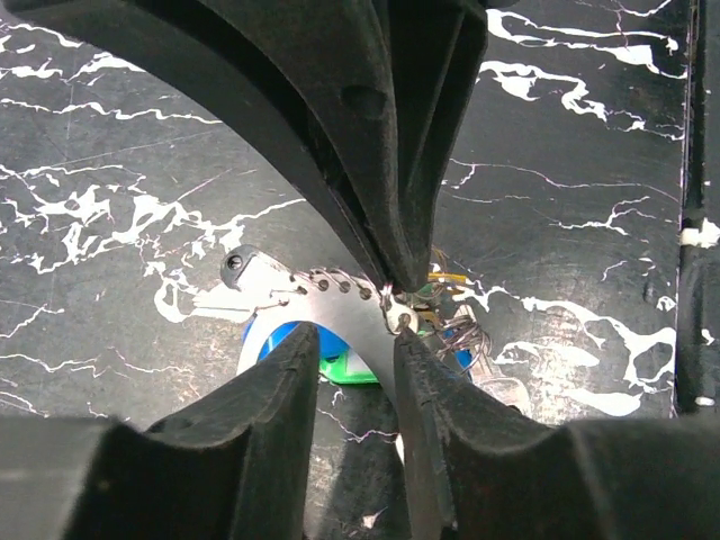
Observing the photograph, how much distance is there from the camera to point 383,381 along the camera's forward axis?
6.21 inches

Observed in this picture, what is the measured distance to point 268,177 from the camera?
0.239 meters

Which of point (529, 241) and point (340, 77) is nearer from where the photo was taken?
point (340, 77)

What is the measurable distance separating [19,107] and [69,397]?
0.602 feet

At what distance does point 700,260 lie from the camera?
20.0cm

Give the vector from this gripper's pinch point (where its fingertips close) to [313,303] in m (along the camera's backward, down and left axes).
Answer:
(-0.018, -0.008, 0.014)

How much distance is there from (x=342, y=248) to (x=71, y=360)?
128 mm

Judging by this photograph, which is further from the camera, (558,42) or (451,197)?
(558,42)

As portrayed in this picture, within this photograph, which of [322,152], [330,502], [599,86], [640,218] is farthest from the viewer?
[599,86]

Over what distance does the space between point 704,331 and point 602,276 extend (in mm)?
43

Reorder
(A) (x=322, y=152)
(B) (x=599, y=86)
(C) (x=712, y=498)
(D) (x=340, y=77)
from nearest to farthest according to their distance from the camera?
(C) (x=712, y=498)
(D) (x=340, y=77)
(A) (x=322, y=152)
(B) (x=599, y=86)

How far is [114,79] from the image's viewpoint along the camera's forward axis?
282 mm

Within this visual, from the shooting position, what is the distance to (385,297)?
0.515 feet

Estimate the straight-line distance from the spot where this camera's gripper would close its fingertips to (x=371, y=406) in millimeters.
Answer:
51

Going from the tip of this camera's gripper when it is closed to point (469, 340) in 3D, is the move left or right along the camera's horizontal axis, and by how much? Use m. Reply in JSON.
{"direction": "right", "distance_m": 0.043}

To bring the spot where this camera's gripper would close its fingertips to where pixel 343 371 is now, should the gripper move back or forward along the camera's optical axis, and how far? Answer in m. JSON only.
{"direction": "forward", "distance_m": 0.032}

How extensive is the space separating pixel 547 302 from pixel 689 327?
5.5cm

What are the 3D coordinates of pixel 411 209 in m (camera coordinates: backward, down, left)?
(-0.133, -0.016, -0.014)

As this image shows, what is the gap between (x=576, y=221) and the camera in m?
0.211

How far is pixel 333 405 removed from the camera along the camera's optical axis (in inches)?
7.46

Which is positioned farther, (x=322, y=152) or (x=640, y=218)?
(x=640, y=218)

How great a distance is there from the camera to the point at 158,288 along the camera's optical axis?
0.221 m

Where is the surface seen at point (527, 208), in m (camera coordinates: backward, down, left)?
(-0.216, -0.027, -0.074)

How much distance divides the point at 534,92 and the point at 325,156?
0.175 meters

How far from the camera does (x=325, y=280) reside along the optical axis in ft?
0.555

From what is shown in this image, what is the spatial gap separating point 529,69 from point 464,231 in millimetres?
101

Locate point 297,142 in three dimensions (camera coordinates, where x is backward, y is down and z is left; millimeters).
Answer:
(-103, -27, 13)
